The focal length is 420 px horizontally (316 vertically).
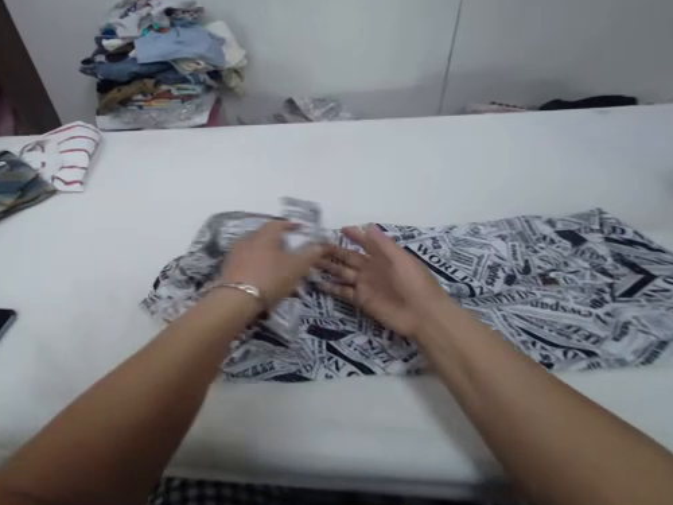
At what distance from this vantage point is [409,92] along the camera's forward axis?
1.545m

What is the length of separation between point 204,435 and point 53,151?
2.504 feet

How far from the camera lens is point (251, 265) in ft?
1.260

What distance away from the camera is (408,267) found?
1.384 ft

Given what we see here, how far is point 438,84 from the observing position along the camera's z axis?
1532 mm

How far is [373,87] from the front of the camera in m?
1.489

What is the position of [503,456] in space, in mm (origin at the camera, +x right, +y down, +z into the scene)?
(105, 178, 376)

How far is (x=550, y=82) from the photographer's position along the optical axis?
1.637 meters

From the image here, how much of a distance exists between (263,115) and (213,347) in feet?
4.860

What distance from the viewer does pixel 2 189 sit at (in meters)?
0.635

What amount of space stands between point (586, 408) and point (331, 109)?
4.821ft

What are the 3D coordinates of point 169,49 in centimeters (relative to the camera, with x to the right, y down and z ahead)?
(-47.3, -78.1, 102.4)

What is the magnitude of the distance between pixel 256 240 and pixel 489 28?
4.985ft

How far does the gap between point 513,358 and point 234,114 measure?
4.933ft

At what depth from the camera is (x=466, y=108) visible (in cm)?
164.2

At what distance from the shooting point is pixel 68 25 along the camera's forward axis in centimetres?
112.1

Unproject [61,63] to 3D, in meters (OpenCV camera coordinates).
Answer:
(-1.019, -0.929, 1.233)
